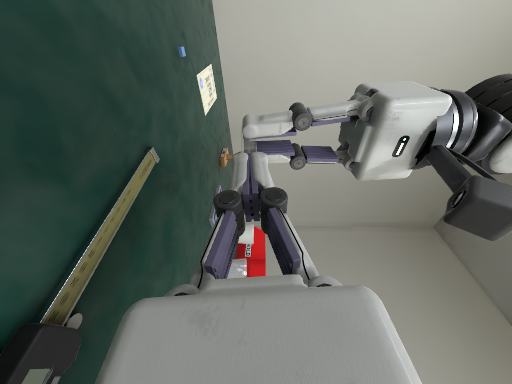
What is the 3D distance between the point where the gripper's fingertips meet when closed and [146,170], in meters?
0.135

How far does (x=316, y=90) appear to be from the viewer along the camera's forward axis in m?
1.233

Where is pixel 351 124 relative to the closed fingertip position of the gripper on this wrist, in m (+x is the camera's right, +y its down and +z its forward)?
(0.087, -0.049, 0.035)

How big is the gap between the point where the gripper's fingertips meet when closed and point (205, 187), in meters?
0.306

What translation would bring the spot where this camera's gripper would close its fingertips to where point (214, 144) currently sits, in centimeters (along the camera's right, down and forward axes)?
(-10.1, -11.0, 35.9)

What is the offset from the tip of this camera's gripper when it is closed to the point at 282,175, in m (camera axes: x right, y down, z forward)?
(0.231, -0.132, 1.545)

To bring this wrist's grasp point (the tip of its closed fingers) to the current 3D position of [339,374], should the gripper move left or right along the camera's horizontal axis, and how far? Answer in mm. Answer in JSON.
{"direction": "right", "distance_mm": 21}

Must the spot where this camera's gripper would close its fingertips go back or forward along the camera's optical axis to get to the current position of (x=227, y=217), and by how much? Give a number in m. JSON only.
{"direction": "back", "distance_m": 0.043}

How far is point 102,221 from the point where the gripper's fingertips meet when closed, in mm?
124

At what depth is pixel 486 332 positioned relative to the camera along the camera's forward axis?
1353mm

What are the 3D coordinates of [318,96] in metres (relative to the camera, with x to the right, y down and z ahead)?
(0.401, -0.613, 1.255)

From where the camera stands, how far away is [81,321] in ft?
0.443

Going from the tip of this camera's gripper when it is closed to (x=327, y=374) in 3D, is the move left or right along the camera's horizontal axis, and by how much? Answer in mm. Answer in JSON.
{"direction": "right", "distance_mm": 18}

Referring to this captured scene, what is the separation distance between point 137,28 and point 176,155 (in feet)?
0.475

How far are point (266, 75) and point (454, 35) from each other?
3.285ft

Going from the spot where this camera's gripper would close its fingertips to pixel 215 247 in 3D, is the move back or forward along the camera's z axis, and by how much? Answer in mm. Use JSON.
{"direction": "back", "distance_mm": 55}

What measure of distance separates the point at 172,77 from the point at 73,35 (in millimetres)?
152

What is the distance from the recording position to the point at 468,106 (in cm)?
14.4

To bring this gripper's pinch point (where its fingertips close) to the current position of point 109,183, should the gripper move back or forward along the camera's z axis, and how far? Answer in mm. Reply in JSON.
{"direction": "forward", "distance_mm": 31}

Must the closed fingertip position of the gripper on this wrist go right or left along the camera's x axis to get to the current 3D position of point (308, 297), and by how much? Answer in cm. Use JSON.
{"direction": "right", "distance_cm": 1.8}
